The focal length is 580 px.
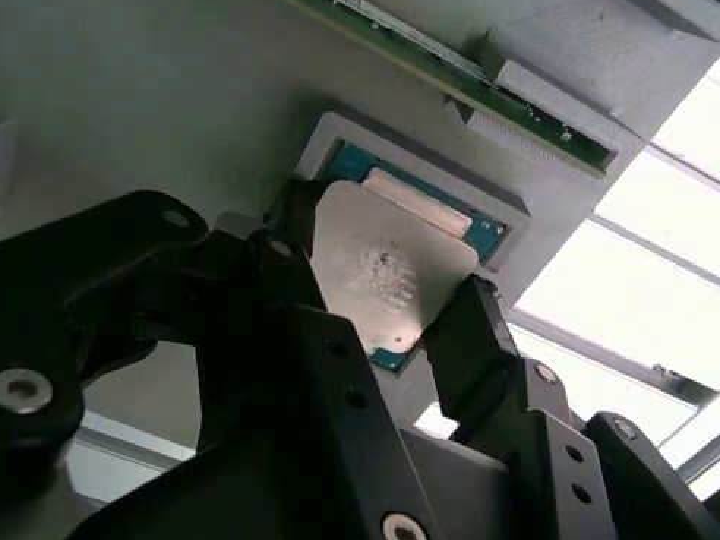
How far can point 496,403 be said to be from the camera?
0.118 meters

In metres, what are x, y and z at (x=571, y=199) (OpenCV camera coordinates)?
(0.055, -0.018, 0.152)

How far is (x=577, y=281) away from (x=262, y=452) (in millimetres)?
127

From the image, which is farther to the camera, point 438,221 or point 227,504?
point 438,221

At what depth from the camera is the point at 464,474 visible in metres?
0.085

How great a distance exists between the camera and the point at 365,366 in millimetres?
86

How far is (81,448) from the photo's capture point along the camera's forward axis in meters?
0.212

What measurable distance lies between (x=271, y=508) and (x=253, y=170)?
0.100 metres

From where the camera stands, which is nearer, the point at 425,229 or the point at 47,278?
the point at 47,278

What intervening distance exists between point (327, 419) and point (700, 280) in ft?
0.482

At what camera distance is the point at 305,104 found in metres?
0.141

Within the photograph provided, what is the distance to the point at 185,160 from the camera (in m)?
0.148

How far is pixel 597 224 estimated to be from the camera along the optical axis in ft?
0.538

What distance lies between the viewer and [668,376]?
194mm

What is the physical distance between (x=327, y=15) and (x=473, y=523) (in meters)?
0.087

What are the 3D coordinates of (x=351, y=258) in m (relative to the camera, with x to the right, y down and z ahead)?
(-0.002, -0.003, 0.143)

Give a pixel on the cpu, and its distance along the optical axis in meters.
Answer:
[388, 268], 0.145 meters

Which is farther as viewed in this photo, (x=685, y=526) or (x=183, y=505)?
(x=685, y=526)
